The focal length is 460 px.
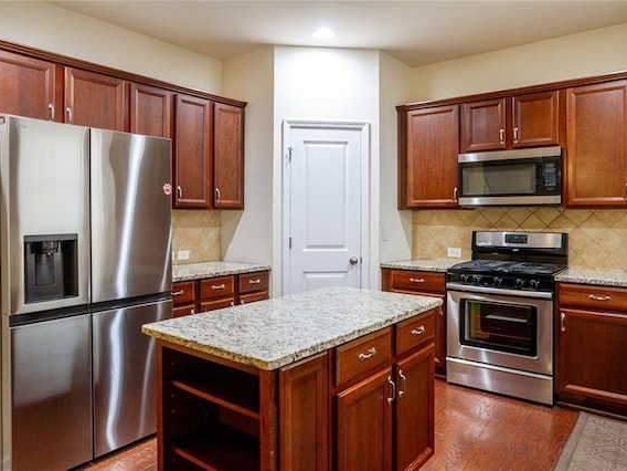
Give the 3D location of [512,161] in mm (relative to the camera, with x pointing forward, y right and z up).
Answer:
(3672, 1564, 577)

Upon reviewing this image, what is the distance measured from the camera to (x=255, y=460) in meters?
1.70

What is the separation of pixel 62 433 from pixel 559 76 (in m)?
4.25

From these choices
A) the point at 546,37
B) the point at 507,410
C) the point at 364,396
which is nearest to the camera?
the point at 364,396

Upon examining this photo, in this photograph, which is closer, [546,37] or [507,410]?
[507,410]

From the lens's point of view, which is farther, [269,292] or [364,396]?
[269,292]

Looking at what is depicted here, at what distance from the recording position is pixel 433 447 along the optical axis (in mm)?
2403

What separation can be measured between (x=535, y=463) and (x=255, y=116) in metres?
3.21

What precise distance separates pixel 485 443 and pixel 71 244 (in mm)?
2574

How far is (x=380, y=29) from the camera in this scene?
3.58 meters

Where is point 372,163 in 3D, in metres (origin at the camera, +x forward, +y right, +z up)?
(3.98, 0.51, 0.62)

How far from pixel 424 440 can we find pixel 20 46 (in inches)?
123

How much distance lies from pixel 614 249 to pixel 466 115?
5.02 feet

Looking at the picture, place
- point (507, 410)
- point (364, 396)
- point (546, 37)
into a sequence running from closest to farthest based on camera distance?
point (364, 396)
point (507, 410)
point (546, 37)

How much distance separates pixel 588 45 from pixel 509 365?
2537 mm

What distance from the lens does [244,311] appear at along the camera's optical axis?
2119mm

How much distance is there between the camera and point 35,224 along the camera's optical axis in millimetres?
2237

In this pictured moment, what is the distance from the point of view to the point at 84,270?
2.44 metres

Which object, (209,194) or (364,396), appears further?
(209,194)

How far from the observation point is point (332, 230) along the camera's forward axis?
3952 mm

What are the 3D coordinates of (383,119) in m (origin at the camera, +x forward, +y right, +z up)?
(4.04, 0.61, 1.00)

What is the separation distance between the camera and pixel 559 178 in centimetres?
347

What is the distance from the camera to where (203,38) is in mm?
3782
